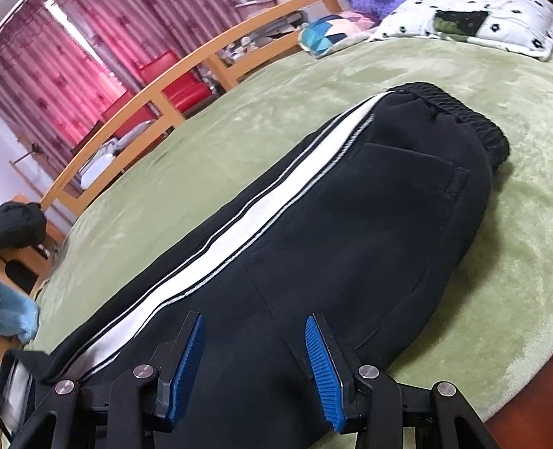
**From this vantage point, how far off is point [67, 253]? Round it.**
about 94 centimeters

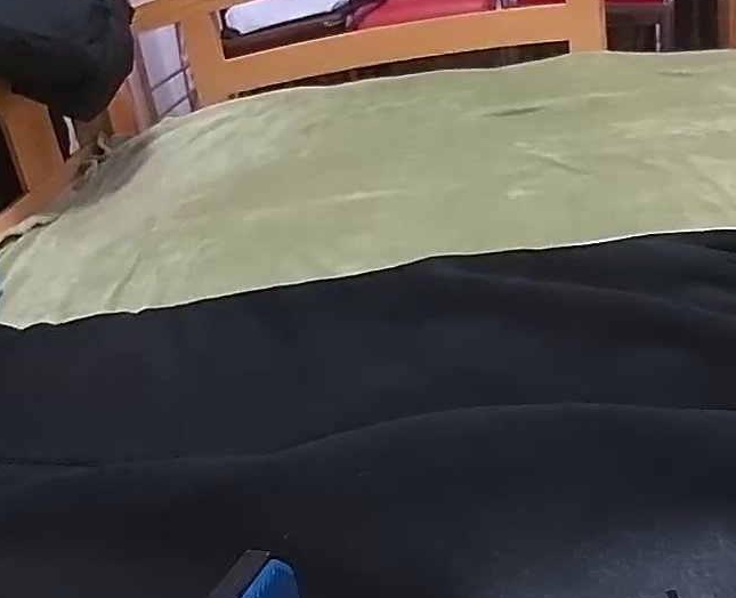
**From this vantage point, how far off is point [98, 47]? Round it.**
about 95 centimeters

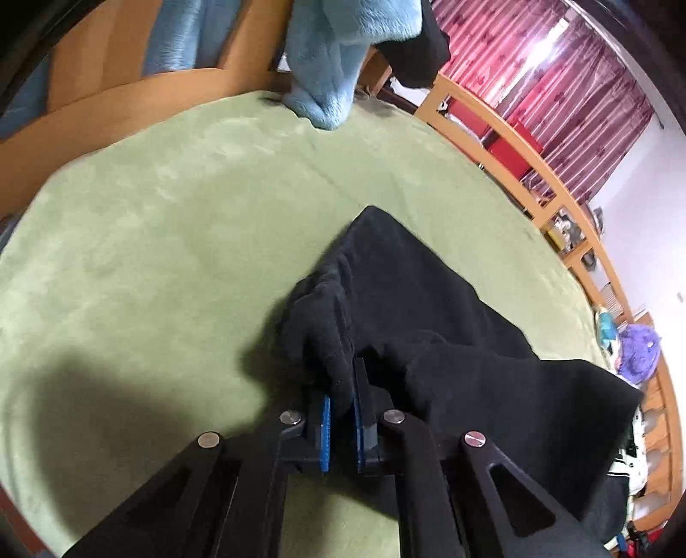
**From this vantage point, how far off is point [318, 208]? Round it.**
about 24 centimeters

